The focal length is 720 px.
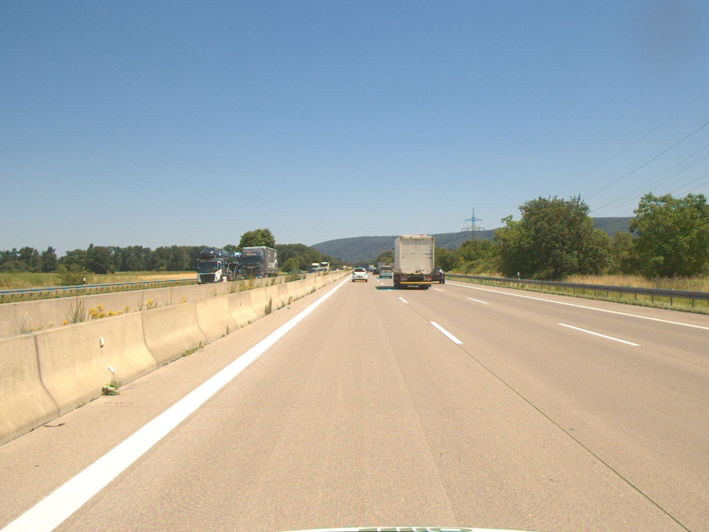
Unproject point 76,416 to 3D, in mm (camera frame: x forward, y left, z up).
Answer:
(7452, 2854, -1477)

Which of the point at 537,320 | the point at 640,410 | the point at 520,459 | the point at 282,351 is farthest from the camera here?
the point at 537,320

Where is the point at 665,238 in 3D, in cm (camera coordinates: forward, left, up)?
(6184, -2724, 226)

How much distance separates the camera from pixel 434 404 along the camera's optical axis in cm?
805

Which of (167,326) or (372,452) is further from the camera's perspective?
(167,326)

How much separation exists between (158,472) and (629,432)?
4.31 metres

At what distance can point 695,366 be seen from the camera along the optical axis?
37.3 ft

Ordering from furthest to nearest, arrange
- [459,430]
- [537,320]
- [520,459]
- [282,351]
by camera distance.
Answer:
[537,320], [282,351], [459,430], [520,459]

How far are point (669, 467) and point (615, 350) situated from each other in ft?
27.7

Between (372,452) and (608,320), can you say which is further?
(608,320)

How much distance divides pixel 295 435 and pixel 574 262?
70.3 meters

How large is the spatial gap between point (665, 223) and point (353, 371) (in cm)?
5583

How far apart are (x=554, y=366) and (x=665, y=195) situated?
56443 mm

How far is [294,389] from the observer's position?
910cm

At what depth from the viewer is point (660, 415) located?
24.6ft

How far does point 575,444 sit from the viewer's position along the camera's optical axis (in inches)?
246

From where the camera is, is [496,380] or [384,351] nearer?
[496,380]

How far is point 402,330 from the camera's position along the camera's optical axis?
700 inches

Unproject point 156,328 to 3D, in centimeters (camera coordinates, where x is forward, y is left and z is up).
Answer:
(1149, 314, -95)

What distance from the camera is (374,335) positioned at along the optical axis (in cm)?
1630

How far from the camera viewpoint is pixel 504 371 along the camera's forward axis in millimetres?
10800

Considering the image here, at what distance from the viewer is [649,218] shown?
196 feet

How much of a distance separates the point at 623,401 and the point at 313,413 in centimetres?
367
